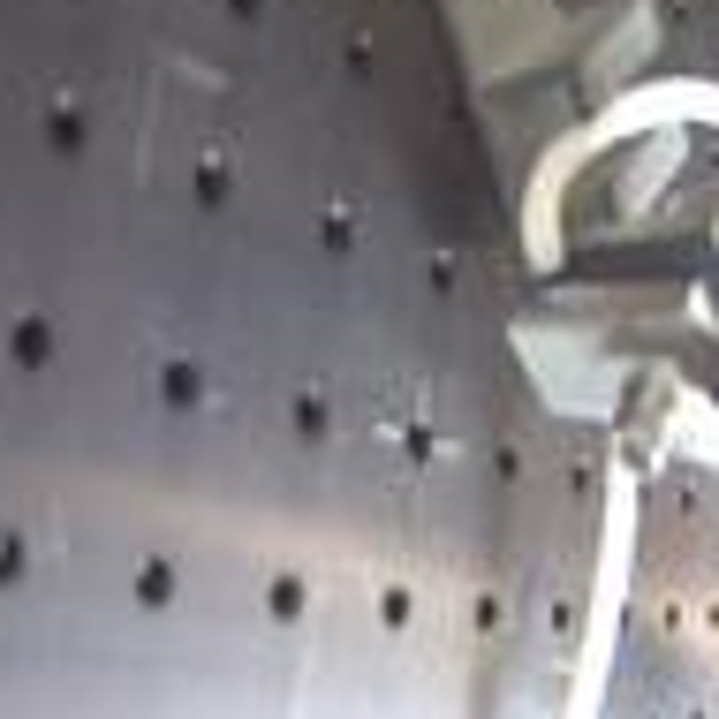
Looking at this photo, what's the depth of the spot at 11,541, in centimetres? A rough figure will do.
~11cm
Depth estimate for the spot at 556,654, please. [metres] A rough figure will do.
~0.18m
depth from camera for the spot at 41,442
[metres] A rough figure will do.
~0.11m
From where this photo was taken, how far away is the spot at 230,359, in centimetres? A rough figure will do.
~13cm
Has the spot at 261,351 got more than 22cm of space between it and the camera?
no
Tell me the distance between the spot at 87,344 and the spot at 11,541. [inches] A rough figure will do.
~1in
